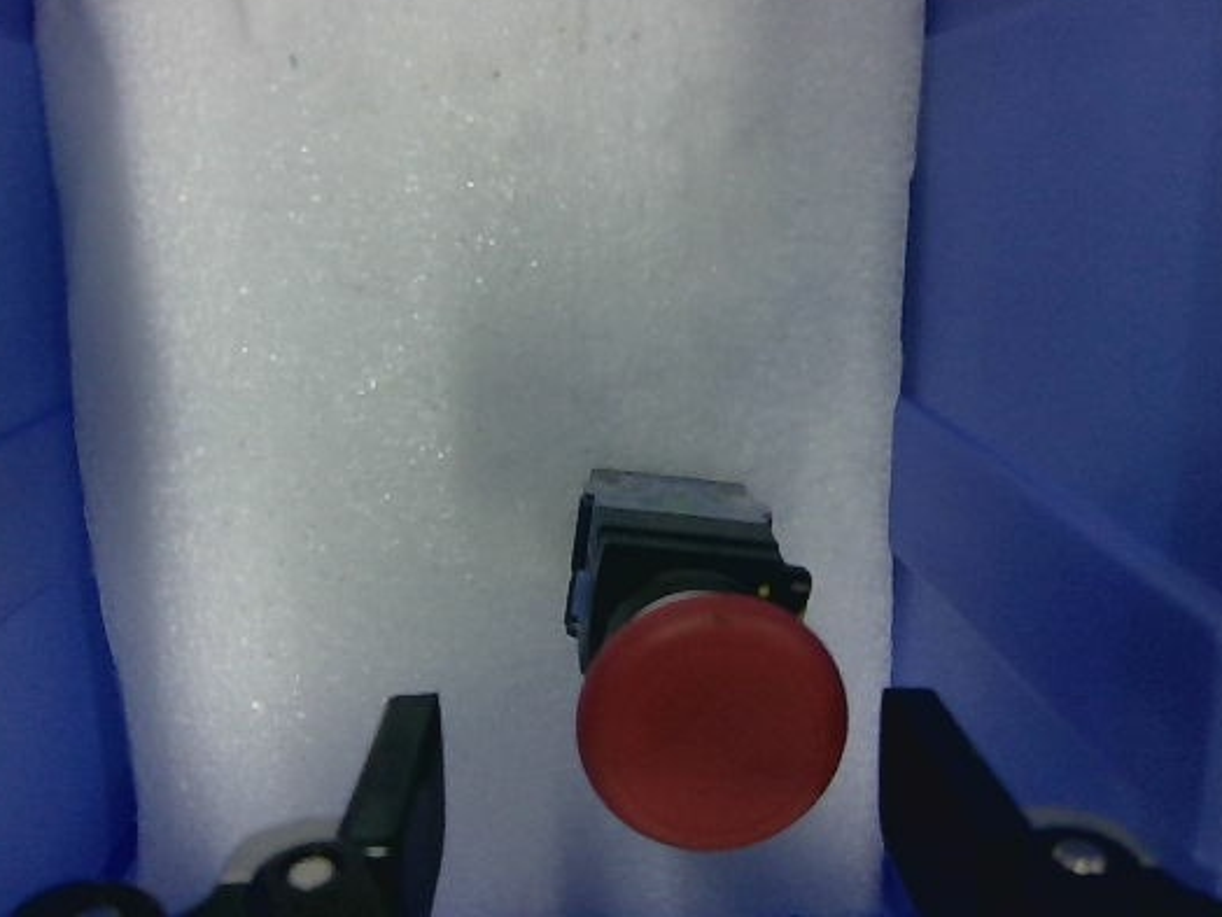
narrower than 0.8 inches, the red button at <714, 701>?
no
